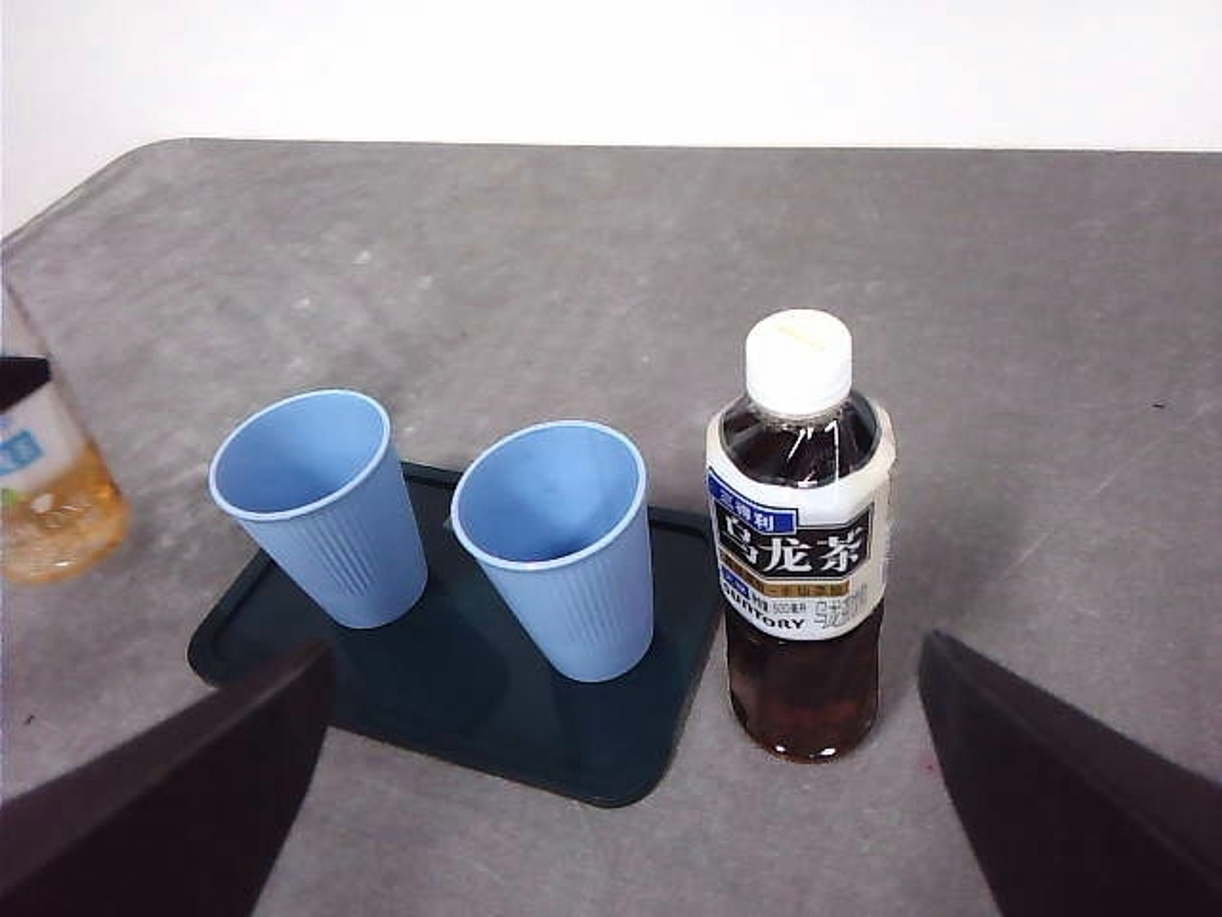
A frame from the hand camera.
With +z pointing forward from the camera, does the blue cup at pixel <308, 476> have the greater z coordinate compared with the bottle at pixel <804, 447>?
yes
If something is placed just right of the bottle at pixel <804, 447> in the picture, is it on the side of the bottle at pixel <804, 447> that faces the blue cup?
no
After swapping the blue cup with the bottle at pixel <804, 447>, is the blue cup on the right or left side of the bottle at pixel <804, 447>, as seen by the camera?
right
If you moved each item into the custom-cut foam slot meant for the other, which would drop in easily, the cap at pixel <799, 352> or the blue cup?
the cap
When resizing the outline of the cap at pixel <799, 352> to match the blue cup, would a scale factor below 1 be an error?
yes
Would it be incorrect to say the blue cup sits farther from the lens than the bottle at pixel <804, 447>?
no
